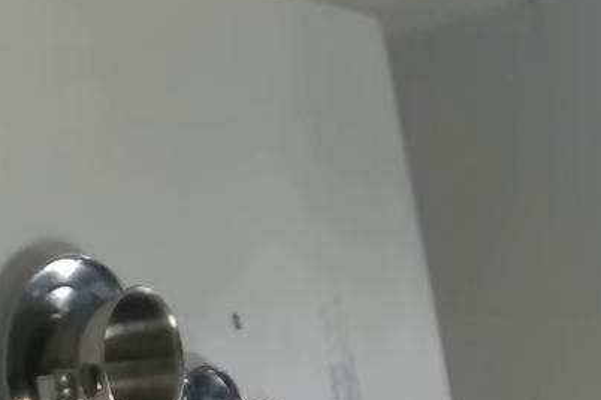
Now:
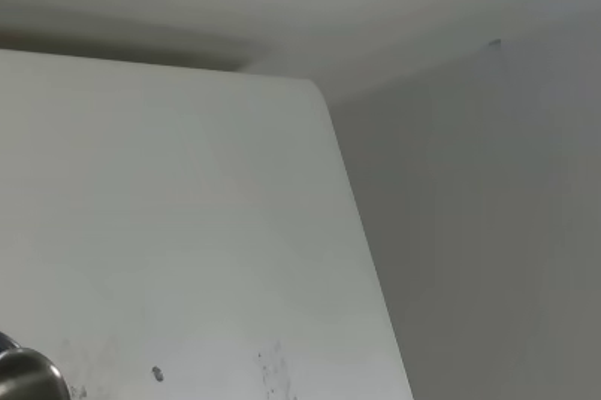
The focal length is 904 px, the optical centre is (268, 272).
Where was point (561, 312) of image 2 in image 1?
[571, 283]
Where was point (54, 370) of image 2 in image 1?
[170, 317]
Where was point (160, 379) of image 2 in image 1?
[239, 327]
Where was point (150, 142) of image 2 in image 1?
[237, 68]
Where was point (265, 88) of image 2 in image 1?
[337, 21]
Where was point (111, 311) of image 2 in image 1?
[198, 250]
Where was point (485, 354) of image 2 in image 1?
[489, 318]
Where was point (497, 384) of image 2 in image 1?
[497, 349]
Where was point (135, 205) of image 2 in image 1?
[222, 135]
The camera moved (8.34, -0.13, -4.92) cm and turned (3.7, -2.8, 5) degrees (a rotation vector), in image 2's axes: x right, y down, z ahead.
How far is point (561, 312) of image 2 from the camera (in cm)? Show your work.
Same point in image 1: (571, 283)
Lens distortion: small
Without the rotation = (571, 283) rotated by (-3.7, 2.8, -5) degrees = (624, 313)
Parallax in x = 624 - 561 = 63 px
Pixels from centre = 624 - 268 = 356 px
Depth = (focal length * move right - pixels from centre * move ahead) / parallax = (904 * 8.34 - 356 * (-4.92)) / 63 = (7539.36 - (-1751.52)) / 63 = 9290.88 / 63 = 147.5 cm
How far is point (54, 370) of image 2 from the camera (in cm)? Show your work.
Same point in image 1: (170, 317)
Lens distortion: small
Without the rotation = (170, 317) rotated by (-3.7, 2.8, -5) degrees = (221, 382)
Parallax in x = 221 - 54 = 167 px
Pixels from centre = 221 - 268 = -47 px
Depth = (focal length * move right - pixels from centre * move ahead) / parallax = (904 * 8.34 - (-47) * (-4.92)) / 167 = (7539.36 - 231.24) / 167 = 7308.12 / 167 = 43.8 cm
